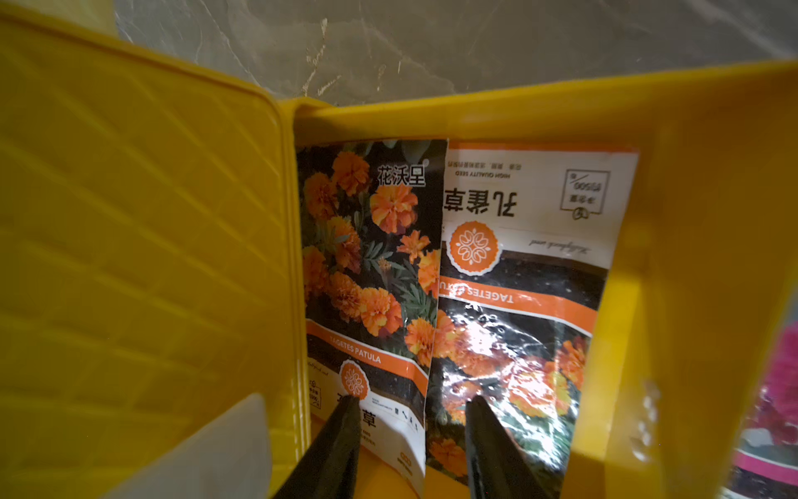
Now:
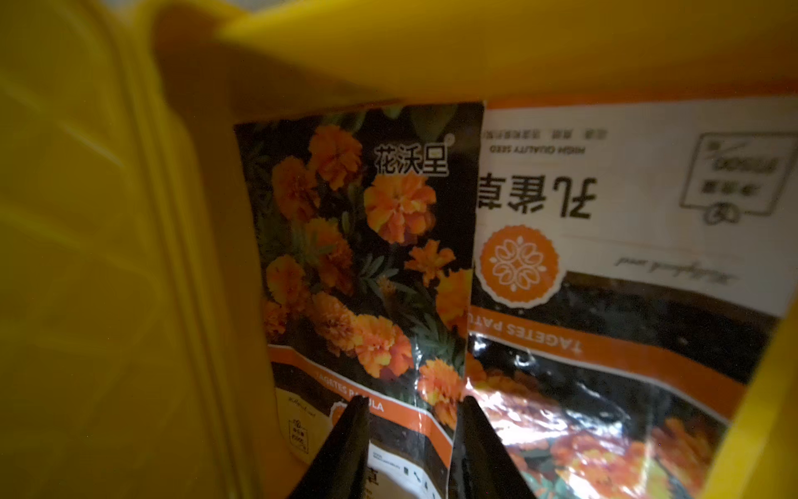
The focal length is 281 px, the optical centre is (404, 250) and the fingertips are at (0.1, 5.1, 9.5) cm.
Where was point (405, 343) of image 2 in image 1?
[396, 307]
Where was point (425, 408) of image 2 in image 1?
[411, 357]
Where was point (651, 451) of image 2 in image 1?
[557, 366]
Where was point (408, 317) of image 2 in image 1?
[399, 287]
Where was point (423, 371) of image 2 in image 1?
[409, 328]
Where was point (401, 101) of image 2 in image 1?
[396, 138]
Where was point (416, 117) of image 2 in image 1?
[405, 147]
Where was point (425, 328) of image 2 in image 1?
[411, 294]
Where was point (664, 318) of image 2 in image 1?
[557, 276]
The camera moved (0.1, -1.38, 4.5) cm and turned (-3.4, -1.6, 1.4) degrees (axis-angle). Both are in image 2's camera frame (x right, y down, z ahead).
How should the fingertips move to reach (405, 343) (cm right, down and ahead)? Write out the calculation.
In image 1: (396, 307)
Lens distortion: small
Without the rotation = (396, 307) rotated by (3.4, 1.6, -1.4) degrees = (405, 290)
Shift in y = 290 - 343 = -53 px
Pixels from centre = 290 - 250 = 40 px
Depth = (focal length · move down - pixels from centre · move ahead) / shift = (281 · (-1.38) - 40 · 4.5) / (-53) = (-387.78 - 180) / (-53) = -567.78 / (-53) = 10.7 cm
Right of the camera ≈ 0.0 cm
Down from the camera ≈ 3.3 cm
Offset = (right, down, depth) - fingertips = (0.0, 3.3, 10.7) - (0.1, 5.1, 9.5) = (-0.1, -1.8, 1.2) cm
Is that point where the fingertips would close? no
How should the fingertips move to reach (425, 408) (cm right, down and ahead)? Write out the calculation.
In image 1: (411, 357)
Lens distortion: small
Without the rotation = (411, 357) rotated by (3.4, 1.6, -1.4) degrees = (421, 338)
Shift in y = 338 - 408 = -70 px
Pixels from centre = 338 - 250 = 88 px
Depth = (focal length · move down - pixels from centre · move ahead) / shift = (281 · (-1.38) - 88 · 4.5) / (-70) = (-387.78 - 396) / (-70) = -783.78 / (-70) = 11.2 cm
Right of the camera ≈ 0.8 cm
Down from the camera ≈ 5.9 cm
Offset = (right, down, depth) - fingertips = (0.8, 5.9, 11.2) - (0.1, 5.1, 9.5) = (0.7, 0.8, 1.7) cm
Is that point where the fingertips would close? maybe
